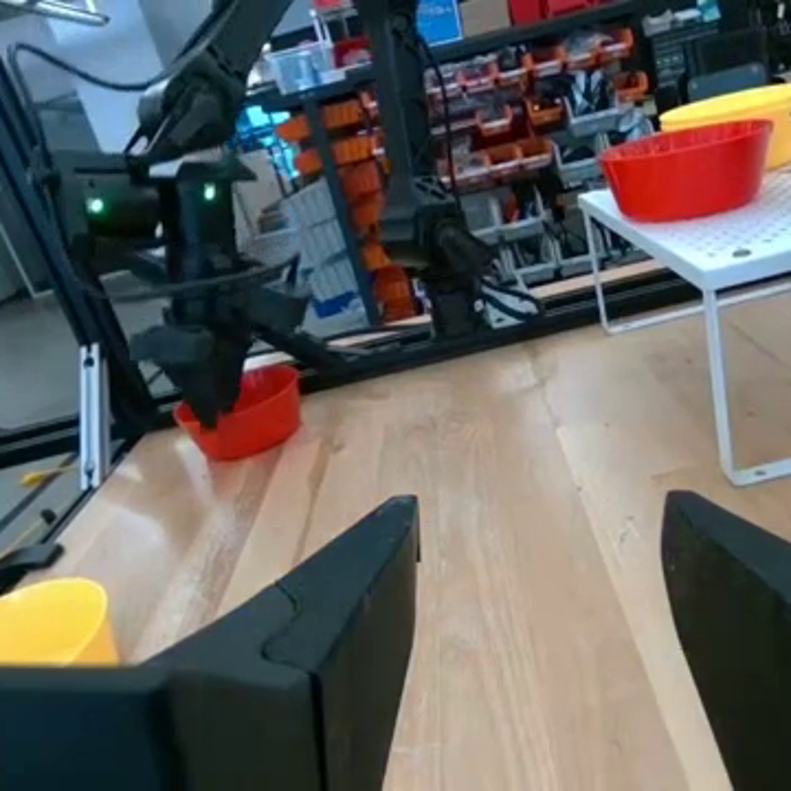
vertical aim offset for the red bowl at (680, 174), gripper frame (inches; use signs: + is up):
1.2
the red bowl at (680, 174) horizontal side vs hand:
right
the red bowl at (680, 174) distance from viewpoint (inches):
18.4
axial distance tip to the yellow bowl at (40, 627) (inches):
9.6
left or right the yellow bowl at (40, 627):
left
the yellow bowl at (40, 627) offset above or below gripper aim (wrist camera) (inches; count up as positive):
-8.4
